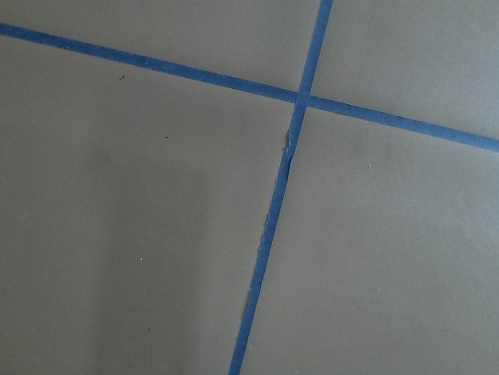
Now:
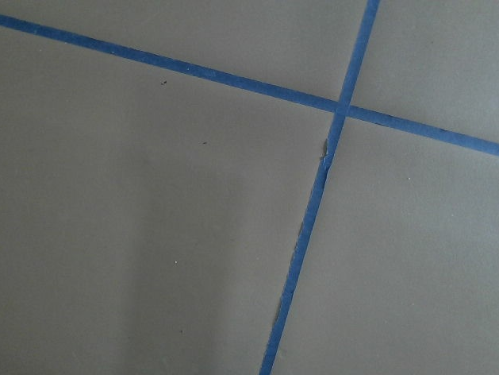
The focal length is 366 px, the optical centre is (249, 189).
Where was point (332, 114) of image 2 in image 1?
[293, 104]
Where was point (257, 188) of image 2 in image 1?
[221, 181]
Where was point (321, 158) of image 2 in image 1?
[284, 149]
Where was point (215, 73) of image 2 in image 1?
[174, 66]
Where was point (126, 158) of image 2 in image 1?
[86, 155]
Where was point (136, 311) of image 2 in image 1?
[102, 311]
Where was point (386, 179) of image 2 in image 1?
[348, 168]
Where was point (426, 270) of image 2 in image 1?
[390, 255]
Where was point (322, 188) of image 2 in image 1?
[286, 179]
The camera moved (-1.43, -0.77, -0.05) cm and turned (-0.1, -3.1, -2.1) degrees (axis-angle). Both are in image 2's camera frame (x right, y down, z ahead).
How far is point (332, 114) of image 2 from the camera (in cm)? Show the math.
Same point in image 1: (293, 104)
Lens distortion: small
Corrected for the turn = (293, 104) rotated by (0.1, 3.1, 2.1) degrees = (316, 105)
Disparity in x = 316 - 332 = -16 px
Pixels from centre = 316 - 249 = 67 px
Depth = (focal length * move right - pixels from centre * move ahead) / disparity = (366 * (-1.43) - 67 * (-0.05)) / (-16) = (-523.38 - (-3.35)) / (-16) = -520.03 / (-16) = 32.5 cm
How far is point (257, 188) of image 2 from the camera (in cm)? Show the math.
Same point in image 1: (221, 181)
Lens distortion: small
Corrected for the turn = (221, 181) rotated by (0.1, 3.1, 2.1) degrees = (241, 180)
Disparity in x = 241 - 257 = -16 px
Pixels from centre = 241 - 249 = -8 px
Depth = (focal length * move right - pixels from centre * move ahead) / disparity = (366 * (-1.43) - (-8) * (-0.05)) / (-16) = (-523.38 - 0.4) / (-16) = -523.78 / (-16) = 32.7 cm
